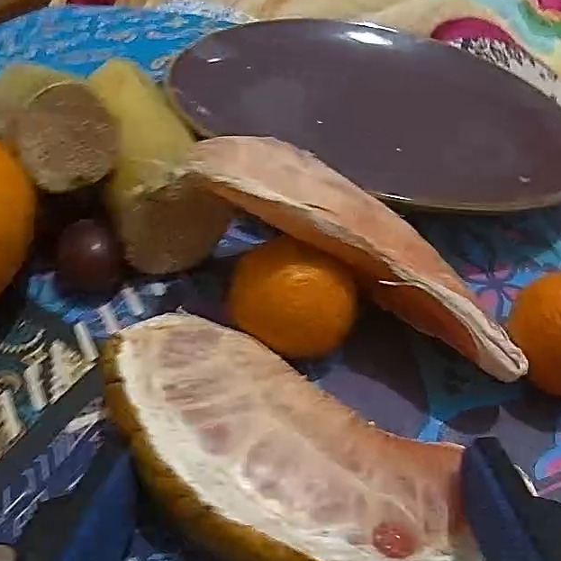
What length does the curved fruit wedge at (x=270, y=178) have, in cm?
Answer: 9.6 centimetres
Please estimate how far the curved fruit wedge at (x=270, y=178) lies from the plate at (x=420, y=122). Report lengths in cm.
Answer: 14.1 centimetres
